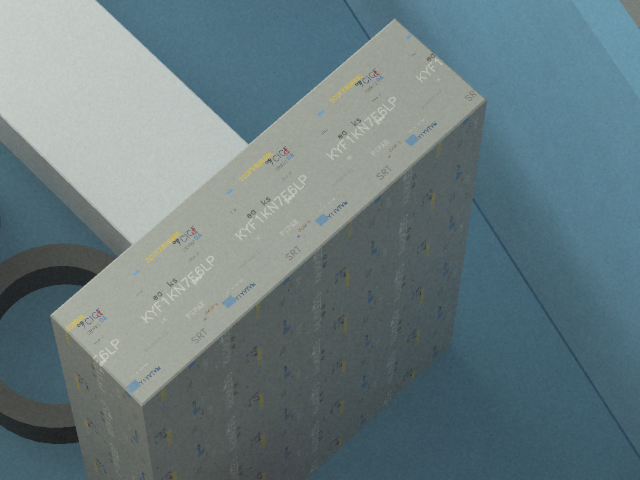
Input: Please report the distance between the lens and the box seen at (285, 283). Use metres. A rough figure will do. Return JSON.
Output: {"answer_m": 1.0}
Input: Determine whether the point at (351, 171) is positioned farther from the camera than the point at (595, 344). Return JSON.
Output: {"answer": false}
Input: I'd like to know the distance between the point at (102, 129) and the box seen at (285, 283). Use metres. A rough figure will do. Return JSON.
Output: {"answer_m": 0.3}
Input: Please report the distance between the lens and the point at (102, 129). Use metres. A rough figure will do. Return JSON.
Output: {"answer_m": 1.3}
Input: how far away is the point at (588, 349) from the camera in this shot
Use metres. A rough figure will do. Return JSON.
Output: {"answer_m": 1.4}
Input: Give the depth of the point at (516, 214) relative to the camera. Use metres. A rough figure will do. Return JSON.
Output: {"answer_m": 1.5}
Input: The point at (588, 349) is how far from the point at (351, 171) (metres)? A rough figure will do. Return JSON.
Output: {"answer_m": 0.4}
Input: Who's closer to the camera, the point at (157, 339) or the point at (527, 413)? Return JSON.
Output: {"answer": "point at (157, 339)"}
